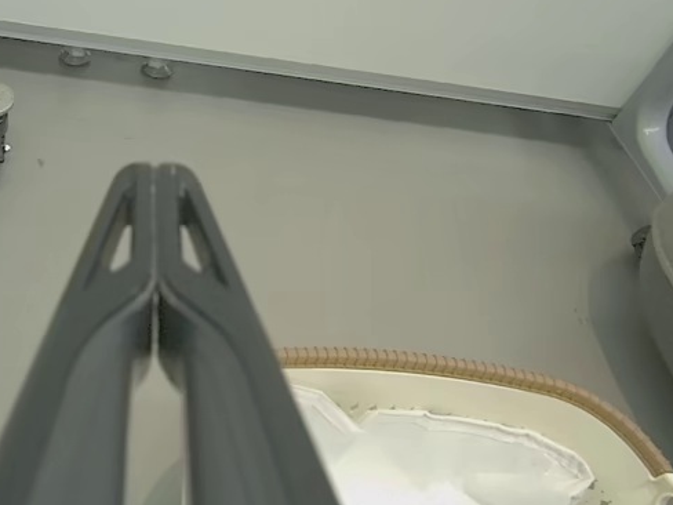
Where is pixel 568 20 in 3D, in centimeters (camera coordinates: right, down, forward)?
(25.4, -26.3, 82.5)

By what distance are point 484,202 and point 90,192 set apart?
1.550ft

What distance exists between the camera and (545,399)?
523mm

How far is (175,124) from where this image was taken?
31.48 inches

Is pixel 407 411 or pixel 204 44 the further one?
pixel 204 44

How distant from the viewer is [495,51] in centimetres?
84.4

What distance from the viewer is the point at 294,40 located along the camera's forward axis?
78.0cm

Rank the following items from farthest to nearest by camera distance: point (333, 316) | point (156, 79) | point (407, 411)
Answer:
point (156, 79)
point (333, 316)
point (407, 411)

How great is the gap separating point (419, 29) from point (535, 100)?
0.195 meters

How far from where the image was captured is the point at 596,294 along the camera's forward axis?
0.833 m

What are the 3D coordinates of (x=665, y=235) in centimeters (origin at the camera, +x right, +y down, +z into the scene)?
(28.8, -1.9, 70.3)

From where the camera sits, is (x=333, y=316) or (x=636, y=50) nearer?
(x=333, y=316)

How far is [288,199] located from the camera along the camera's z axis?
77.9 centimetres

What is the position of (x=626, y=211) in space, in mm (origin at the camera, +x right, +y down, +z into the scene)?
(347, -55, 949)

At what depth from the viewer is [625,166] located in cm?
102.4

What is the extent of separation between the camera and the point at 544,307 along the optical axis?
0.798 meters

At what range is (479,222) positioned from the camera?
855mm

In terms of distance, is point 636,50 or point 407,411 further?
point 636,50

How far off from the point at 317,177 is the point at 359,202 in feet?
0.183

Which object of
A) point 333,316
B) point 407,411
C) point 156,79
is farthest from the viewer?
point 156,79

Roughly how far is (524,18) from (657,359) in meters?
0.383

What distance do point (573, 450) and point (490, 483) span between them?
2.47 inches

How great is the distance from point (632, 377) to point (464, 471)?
0.292 meters
